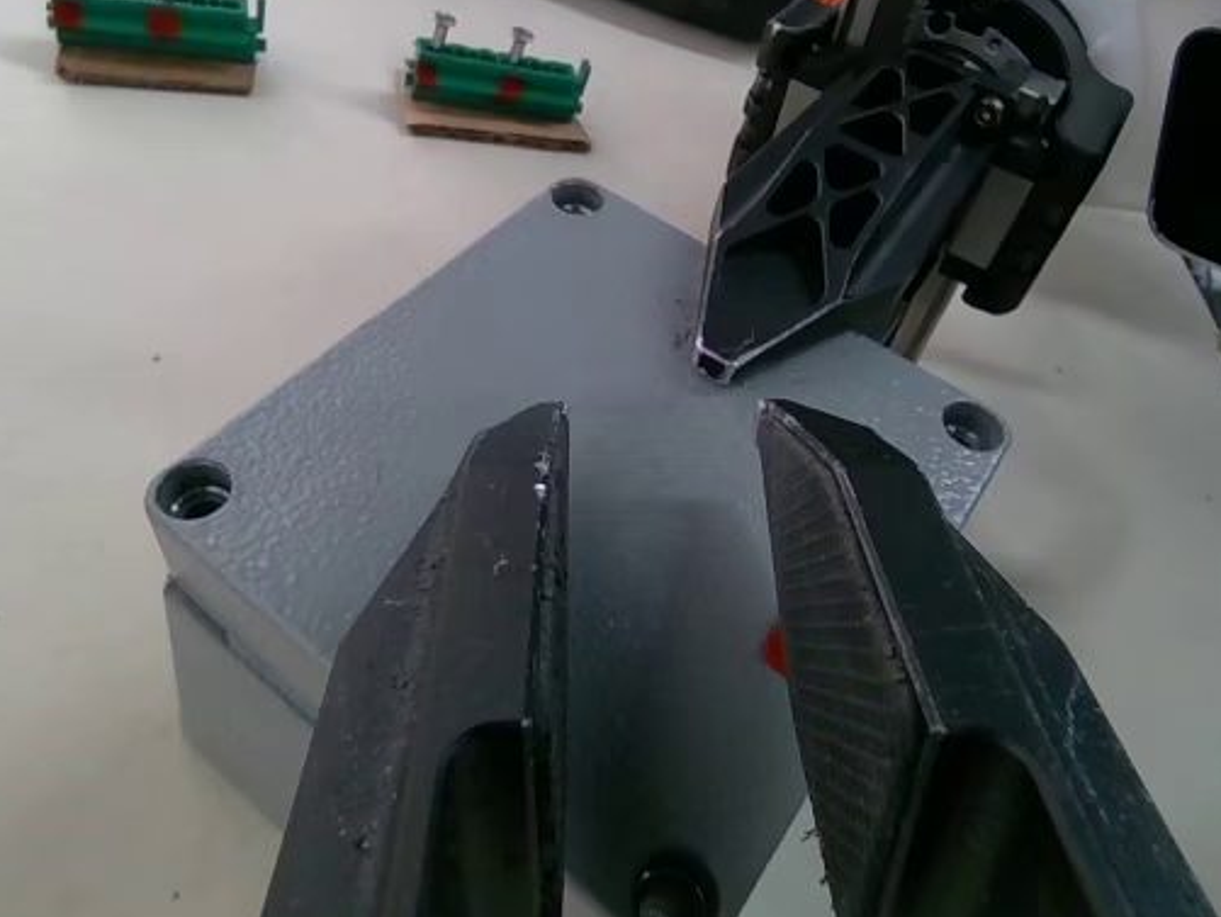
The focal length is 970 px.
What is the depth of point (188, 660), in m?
0.12
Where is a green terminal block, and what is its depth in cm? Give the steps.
Pixel: (451, 76)
Edges: (414, 55), (583, 86)
Apparent size = √((583 − 414)² + (86 − 55)²) = 172 px
Physical size ≈ 4.6 cm
Distance = focal length × physical size / apparent size = 970 × 4.6 / 172 = 25.9 cm
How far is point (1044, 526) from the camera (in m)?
0.22
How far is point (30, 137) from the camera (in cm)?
21.0
